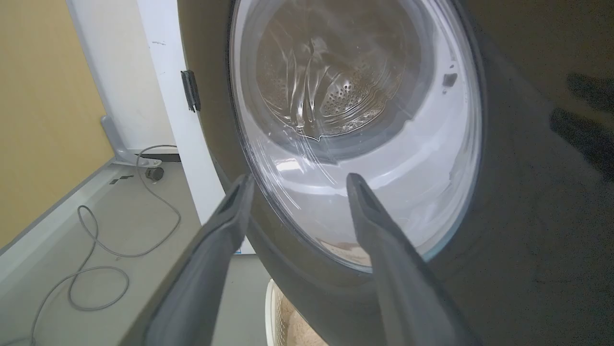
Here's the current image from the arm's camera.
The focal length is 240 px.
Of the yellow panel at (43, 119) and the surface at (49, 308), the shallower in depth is the surface at (49, 308).
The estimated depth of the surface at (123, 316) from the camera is 52 centimeters.
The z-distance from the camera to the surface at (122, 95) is 90 centimeters.
